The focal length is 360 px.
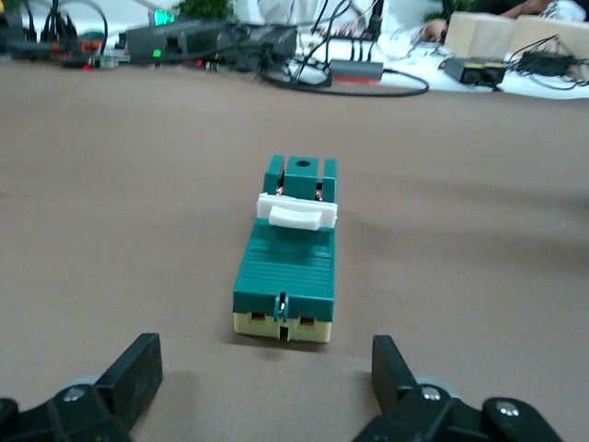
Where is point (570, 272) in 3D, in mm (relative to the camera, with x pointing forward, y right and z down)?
(211, 163, 28)

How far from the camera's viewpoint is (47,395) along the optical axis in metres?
0.138

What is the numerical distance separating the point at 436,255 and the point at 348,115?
10.98 inches

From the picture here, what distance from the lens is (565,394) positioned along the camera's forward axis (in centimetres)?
14.6

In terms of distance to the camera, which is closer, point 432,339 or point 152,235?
point 432,339

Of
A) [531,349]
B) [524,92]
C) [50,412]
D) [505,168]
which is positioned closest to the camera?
[50,412]

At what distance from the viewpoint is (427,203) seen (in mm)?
272

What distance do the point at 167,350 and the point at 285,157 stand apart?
0.217m

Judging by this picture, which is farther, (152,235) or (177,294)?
(152,235)

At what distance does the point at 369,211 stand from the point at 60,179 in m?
0.245

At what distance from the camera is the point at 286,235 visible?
0.182 metres

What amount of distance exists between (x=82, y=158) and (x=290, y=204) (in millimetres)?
244

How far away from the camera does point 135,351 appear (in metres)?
0.134

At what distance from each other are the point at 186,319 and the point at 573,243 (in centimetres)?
24.9

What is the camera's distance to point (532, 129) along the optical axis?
1.427 feet

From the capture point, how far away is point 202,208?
0.836 feet

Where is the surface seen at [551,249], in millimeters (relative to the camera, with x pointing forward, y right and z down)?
(230, 166, 16)

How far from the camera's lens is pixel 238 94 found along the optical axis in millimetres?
513

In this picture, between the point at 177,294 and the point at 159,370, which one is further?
the point at 177,294

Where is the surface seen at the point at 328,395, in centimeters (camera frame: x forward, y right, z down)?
(14.2, 1.2, 6.8)

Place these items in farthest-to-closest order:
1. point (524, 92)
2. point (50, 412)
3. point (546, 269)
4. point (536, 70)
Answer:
point (536, 70), point (524, 92), point (546, 269), point (50, 412)

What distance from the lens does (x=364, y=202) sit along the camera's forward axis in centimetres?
27.1

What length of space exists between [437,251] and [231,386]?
0.483 feet
